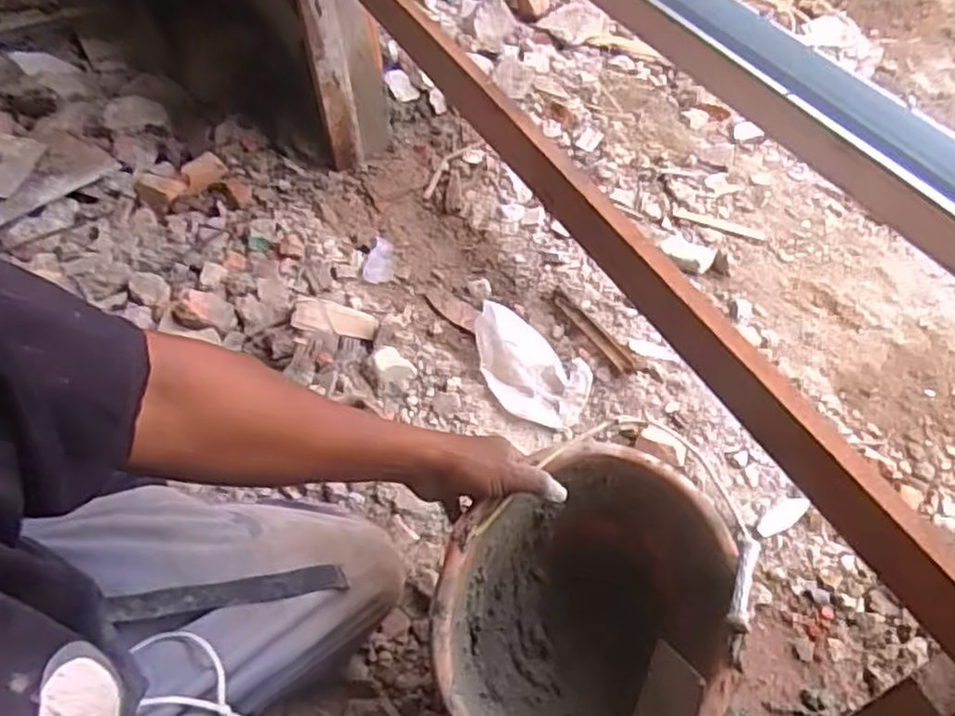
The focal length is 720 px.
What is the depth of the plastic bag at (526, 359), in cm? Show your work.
Edge pixels: (474, 324), (587, 403)
Real size ≈ 19.8 cm
Apparent size = sqrt((587 - 474)^2 + (403 - 324)^2) = 138 px
Distance = focal length * real size / apparent size = 720 * 19.8 / 138 = 103.3 cm
